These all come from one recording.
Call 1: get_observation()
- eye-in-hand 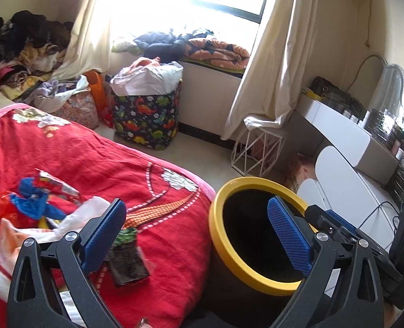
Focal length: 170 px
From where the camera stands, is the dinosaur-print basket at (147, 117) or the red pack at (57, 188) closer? red pack
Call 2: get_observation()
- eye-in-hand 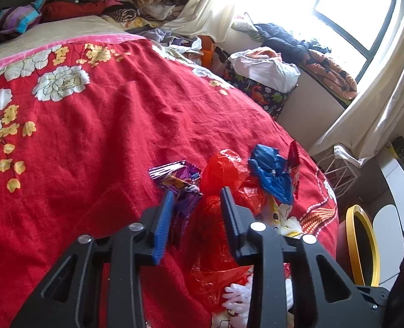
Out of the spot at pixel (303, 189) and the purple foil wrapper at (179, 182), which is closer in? purple foil wrapper at (179, 182)
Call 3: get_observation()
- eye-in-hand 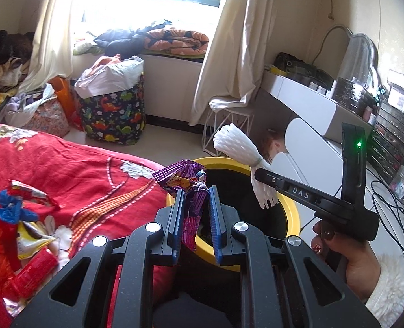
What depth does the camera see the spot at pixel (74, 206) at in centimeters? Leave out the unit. 23.6
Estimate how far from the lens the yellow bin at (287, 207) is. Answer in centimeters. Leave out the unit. 34.3
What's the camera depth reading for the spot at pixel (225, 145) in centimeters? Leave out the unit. 24.3
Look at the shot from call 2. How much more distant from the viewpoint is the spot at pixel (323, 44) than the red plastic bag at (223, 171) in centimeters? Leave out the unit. 84.1
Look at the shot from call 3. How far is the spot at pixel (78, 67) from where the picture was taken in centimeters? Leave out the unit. 115.1
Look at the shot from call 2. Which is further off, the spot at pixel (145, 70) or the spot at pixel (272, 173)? spot at pixel (145, 70)
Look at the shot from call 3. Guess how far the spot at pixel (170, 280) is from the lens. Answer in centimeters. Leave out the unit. 23.2
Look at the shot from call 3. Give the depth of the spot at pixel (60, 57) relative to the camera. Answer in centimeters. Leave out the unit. 96.1
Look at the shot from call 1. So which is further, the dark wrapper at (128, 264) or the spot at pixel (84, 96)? spot at pixel (84, 96)
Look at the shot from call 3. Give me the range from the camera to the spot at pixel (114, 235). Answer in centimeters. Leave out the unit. 22.0
